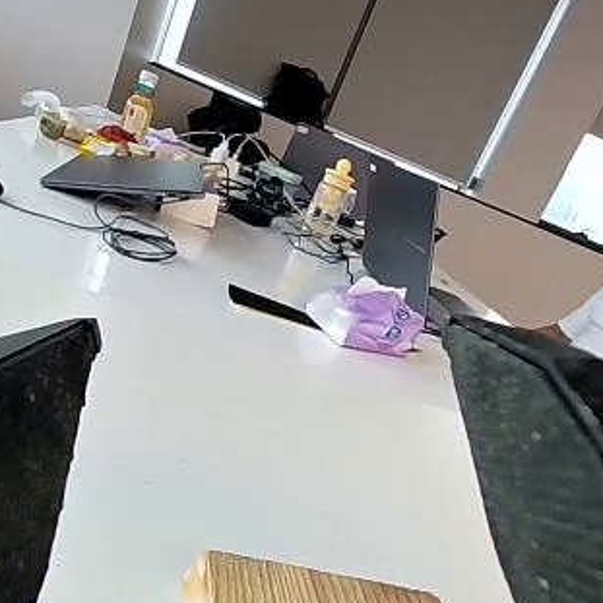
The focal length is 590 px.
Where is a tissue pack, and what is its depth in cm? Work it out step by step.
Pixel: (363, 318)
Endpoints: (315, 301), (422, 331)
Size in the image = √((422 - 315)² + (331 - 301)²) = 111 px
Physical size ≈ 14.1 cm
Depth = focal length · physical size / size in the image = 590 · 14.1 / 111 = 74.9 cm
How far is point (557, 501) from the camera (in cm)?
6.6
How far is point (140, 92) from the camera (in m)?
1.300
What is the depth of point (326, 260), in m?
1.156
